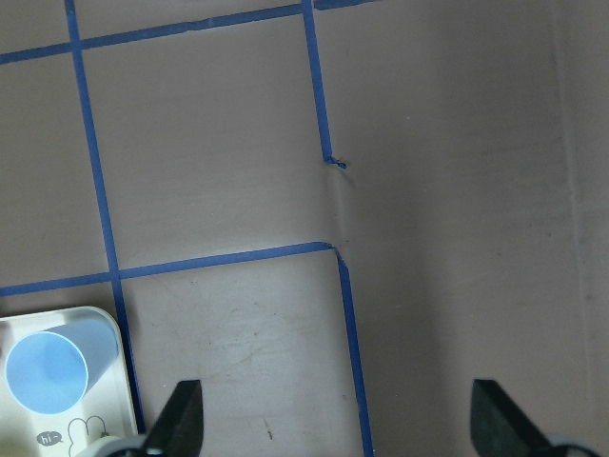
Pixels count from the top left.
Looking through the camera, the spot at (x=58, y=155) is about 460 mm away.
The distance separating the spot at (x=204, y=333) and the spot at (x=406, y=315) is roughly 214 mm.
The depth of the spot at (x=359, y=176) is 451 mm.
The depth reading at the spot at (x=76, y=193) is 462 mm.
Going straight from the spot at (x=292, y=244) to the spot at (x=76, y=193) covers 232 mm.
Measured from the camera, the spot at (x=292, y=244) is 458 mm away.
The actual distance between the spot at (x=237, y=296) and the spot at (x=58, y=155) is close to 237 mm.
